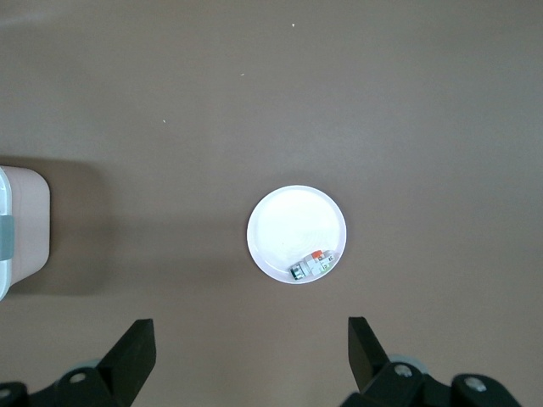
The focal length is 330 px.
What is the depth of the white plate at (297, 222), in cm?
61.6
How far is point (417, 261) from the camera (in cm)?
63.1
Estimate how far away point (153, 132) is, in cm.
60.5
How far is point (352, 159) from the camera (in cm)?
61.4
